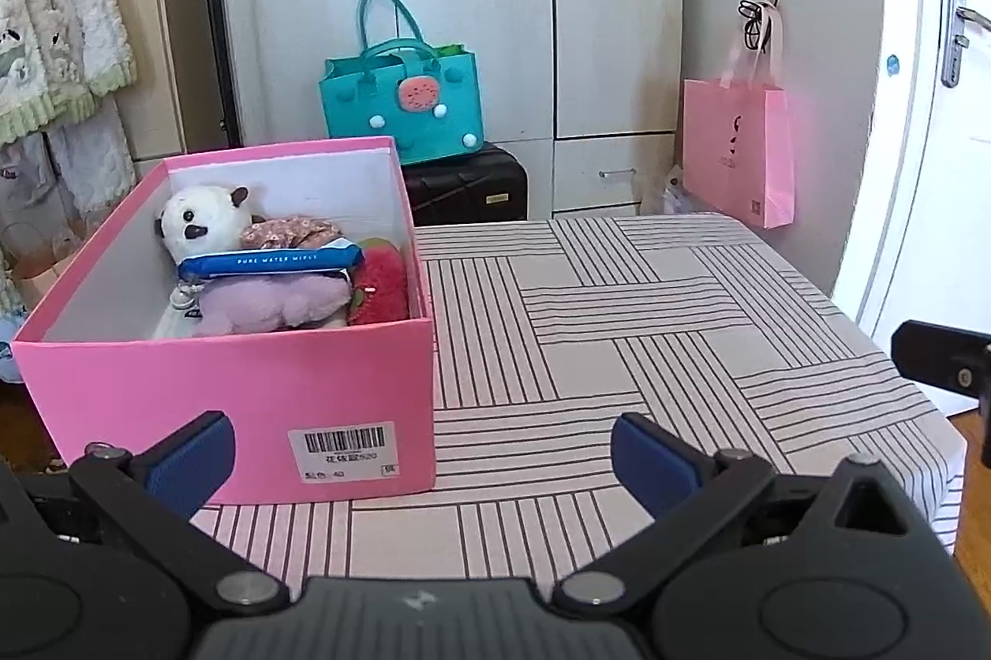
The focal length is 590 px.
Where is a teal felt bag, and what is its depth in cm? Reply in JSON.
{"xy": [411, 91], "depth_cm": 102.7}
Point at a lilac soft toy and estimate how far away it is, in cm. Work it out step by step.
Pixel: (240, 304)
Endpoints: (197, 307), (350, 297)
Size in pixels = √((350 − 197)² + (307 − 297)²) = 153 px
True size ≈ 10.2 cm
Depth = focal length × true size / size in pixels = 590 × 10.2 / 153 = 39.3 cm
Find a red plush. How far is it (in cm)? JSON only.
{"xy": [380, 290], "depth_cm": 39.5}
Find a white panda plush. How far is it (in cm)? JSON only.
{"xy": [205, 219], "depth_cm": 43.2}
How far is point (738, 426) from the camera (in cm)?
31.6
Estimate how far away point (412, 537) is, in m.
0.269
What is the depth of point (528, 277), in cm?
49.1
